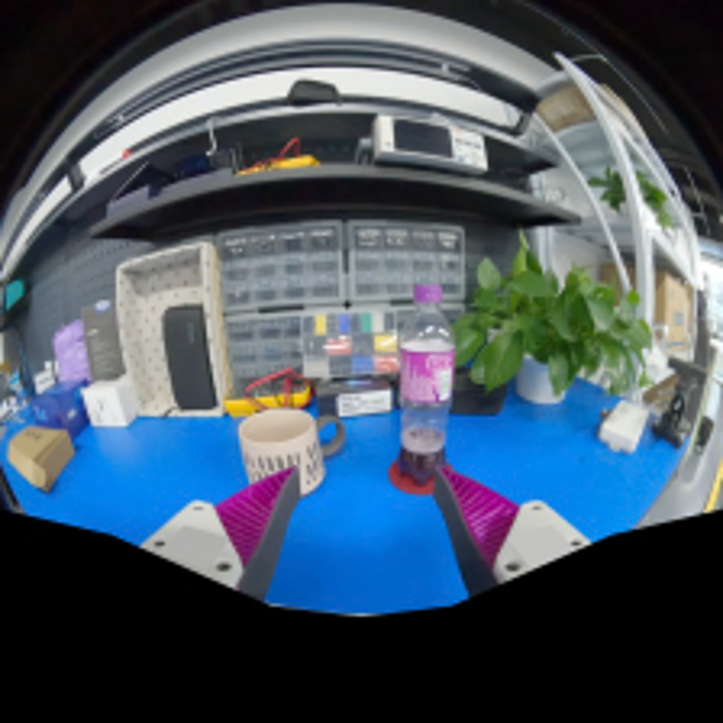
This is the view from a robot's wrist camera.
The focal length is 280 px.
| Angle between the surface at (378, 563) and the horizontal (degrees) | 0 |
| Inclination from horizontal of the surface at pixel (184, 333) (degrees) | 88 |
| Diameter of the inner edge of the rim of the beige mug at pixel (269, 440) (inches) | 3 |
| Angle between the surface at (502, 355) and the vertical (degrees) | 29 |
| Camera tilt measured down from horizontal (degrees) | 16 |
